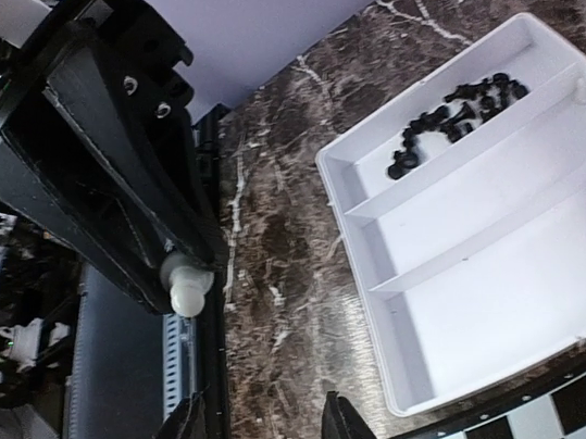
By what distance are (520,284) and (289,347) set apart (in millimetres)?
224

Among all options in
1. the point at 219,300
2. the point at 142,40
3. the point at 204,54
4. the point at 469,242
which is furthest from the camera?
the point at 204,54

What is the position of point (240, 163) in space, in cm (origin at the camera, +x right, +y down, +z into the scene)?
(-7.8, -8.5, 55.5)

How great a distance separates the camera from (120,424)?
0.481m

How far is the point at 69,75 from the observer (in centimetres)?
8.9

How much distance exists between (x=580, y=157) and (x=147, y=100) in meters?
0.310

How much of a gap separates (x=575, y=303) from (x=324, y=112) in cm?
36.9

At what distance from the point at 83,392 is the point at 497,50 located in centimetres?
85.0

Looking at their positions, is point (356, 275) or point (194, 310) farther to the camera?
point (356, 275)

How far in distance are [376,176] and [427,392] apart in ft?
0.696

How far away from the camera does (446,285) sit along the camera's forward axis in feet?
0.925

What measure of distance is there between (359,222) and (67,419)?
0.725 m

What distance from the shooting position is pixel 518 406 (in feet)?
0.643

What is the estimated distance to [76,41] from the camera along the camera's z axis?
0.089 meters

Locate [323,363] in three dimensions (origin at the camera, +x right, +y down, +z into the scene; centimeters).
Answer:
(2.9, 13.2, 32.6)

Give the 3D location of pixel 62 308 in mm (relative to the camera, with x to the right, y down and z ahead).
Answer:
(-560, 217, 772)

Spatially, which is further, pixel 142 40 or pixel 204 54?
pixel 204 54

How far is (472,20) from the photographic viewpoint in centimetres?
37.1

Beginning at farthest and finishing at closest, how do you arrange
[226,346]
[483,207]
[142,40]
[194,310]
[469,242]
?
[226,346] > [483,207] > [469,242] > [142,40] > [194,310]

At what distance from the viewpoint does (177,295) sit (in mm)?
92

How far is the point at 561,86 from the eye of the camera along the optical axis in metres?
0.255

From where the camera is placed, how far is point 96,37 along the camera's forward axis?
92 mm
